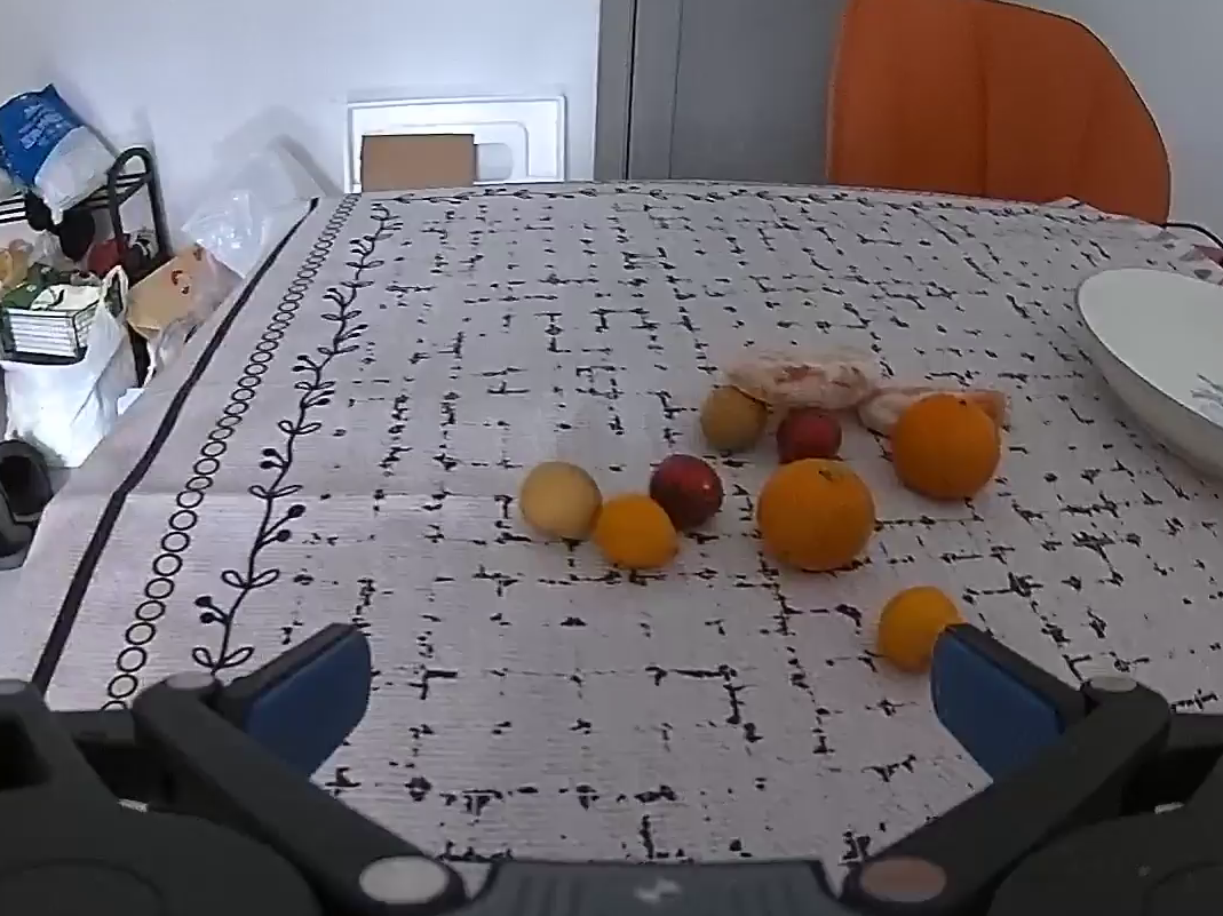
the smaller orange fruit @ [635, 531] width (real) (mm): 25
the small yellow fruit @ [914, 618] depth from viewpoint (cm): 22.9
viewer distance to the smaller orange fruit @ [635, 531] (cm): 25.7
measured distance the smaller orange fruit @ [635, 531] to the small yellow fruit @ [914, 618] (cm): 8.7
